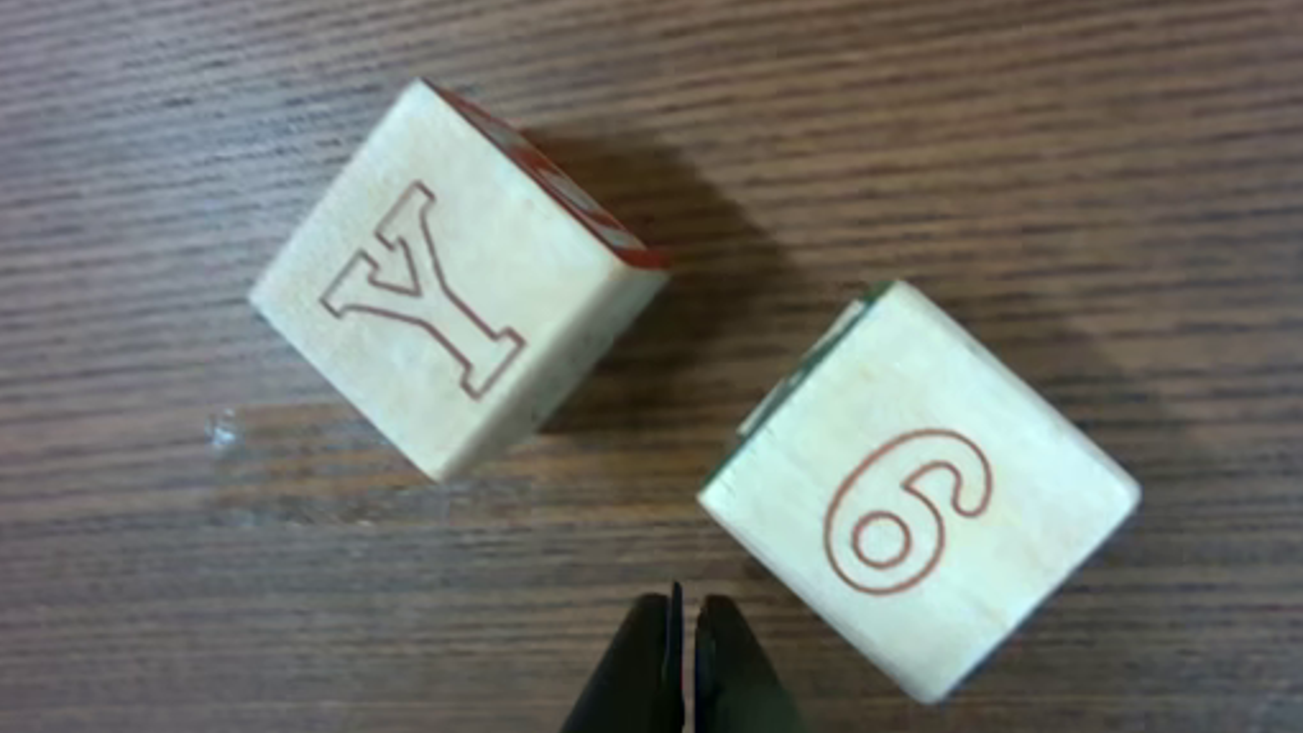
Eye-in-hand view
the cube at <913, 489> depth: 7.7 centimetres
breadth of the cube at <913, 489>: 3.1 centimetres
